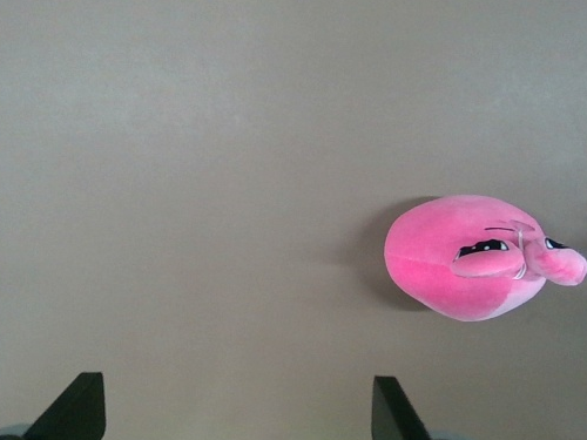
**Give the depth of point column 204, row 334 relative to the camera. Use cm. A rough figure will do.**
64cm

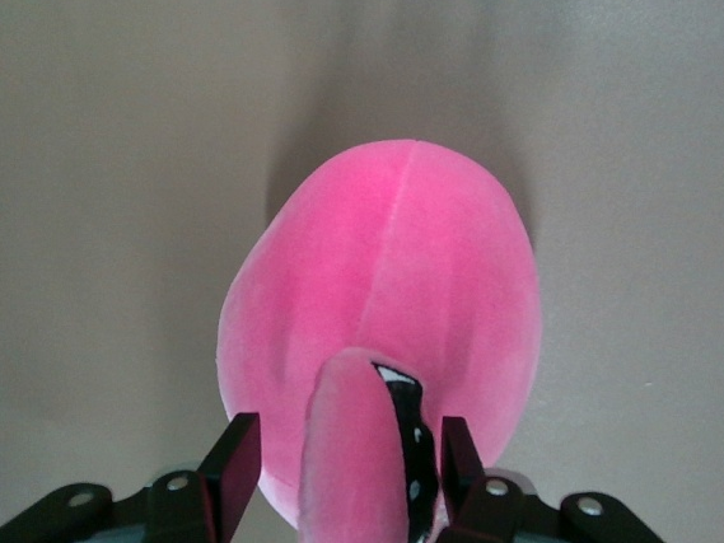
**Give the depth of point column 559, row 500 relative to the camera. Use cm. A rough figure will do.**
29cm

